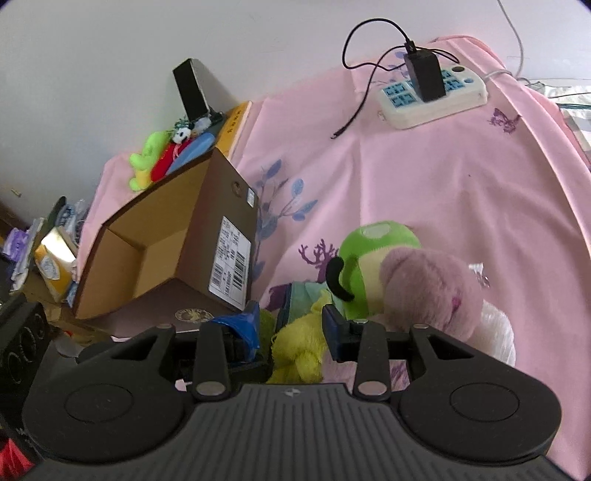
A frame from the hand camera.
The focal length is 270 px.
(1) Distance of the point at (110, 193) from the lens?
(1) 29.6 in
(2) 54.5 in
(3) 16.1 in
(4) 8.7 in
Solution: 1
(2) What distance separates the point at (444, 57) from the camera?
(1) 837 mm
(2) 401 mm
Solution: 2
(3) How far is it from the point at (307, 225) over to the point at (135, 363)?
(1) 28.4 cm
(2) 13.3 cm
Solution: 1
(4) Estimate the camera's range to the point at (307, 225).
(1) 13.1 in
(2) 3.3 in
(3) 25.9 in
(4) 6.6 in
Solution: 1
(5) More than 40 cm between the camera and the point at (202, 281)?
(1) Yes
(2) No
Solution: 2
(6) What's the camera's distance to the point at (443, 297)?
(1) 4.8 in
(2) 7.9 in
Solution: 1
